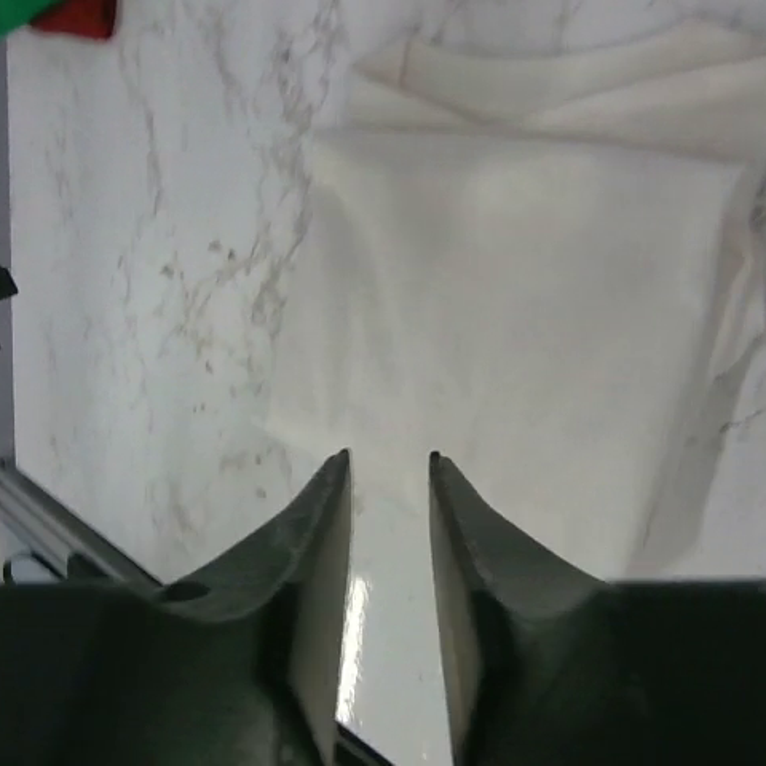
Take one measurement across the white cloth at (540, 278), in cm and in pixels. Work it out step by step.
Actual size ≈ 22.8 cm
Edges: (309, 234), (759, 320)
Size in pixels = √((759 - 309)² + (320 - 234)²) = 458 px
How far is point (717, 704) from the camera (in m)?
0.030
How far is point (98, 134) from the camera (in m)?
0.528
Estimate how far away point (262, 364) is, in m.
0.440
